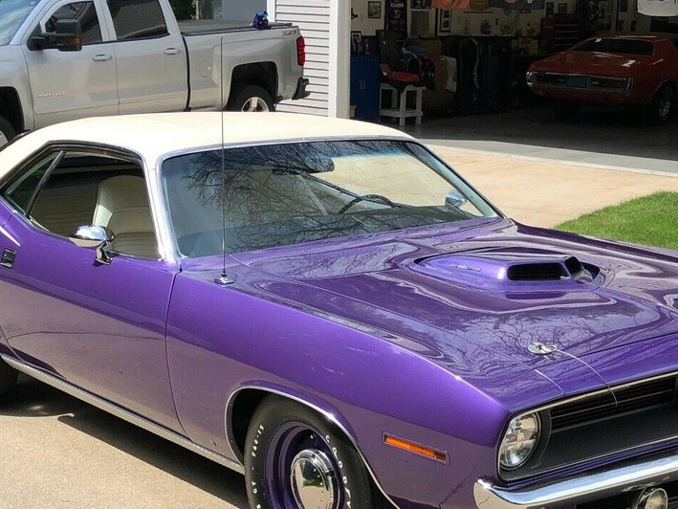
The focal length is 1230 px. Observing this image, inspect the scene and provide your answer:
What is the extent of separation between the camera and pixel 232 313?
13.8 feet

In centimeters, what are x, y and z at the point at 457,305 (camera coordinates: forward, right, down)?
(406, 39, 17)

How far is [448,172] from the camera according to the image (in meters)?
5.73

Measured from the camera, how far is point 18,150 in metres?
5.97

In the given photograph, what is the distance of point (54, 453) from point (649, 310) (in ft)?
9.14

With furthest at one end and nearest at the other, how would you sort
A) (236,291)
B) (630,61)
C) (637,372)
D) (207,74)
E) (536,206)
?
(630,61)
(207,74)
(536,206)
(236,291)
(637,372)

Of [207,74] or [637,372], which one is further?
[207,74]

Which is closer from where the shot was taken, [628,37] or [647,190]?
[647,190]

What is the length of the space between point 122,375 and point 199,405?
543 millimetres

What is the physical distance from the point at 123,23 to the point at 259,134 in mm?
8591

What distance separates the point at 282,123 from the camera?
218 inches

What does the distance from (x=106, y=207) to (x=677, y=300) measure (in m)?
2.47

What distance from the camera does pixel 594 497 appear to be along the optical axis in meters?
3.51

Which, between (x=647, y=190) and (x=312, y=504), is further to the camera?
(x=647, y=190)

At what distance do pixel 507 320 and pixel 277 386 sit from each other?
2.54 feet

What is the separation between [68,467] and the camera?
5.30 metres

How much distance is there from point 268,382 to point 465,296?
73 centimetres

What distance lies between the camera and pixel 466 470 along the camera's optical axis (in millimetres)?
3433

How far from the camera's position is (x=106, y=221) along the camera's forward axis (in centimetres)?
526

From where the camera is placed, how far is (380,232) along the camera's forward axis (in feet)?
16.5

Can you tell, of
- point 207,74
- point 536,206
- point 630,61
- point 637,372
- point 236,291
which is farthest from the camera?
point 630,61

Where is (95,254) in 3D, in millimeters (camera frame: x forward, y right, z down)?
(4988, -974, 0)

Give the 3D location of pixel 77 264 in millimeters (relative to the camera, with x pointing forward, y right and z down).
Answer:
(5054, -1056, 43)
